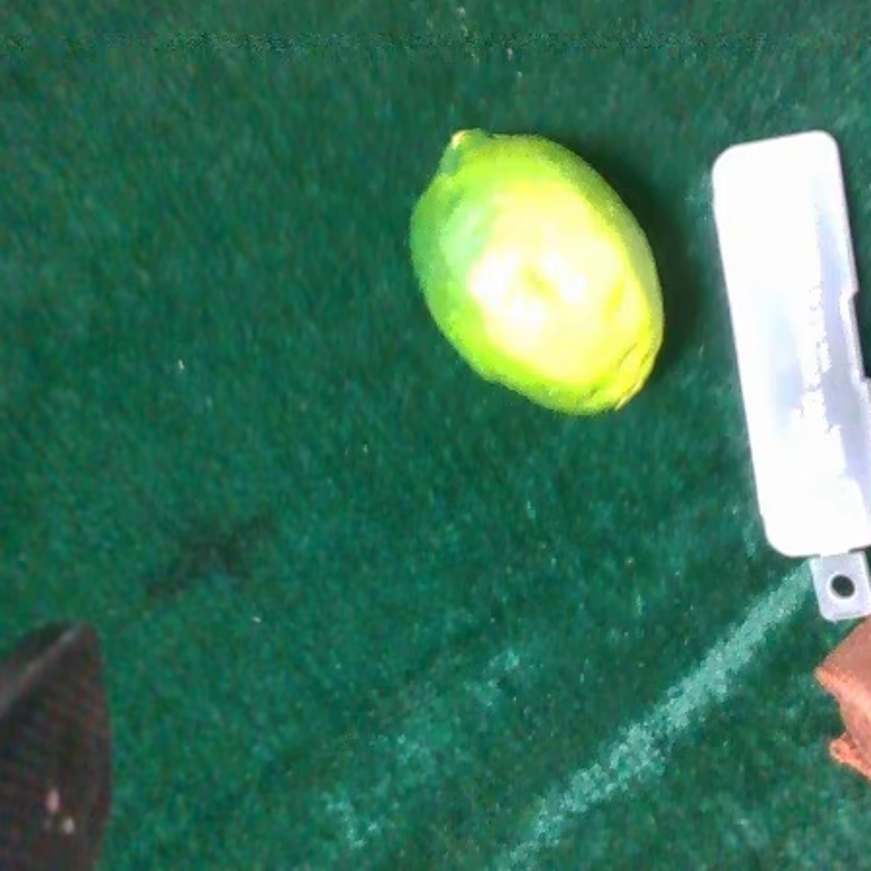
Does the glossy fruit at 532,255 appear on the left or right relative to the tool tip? right
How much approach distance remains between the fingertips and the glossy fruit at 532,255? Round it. 20 cm
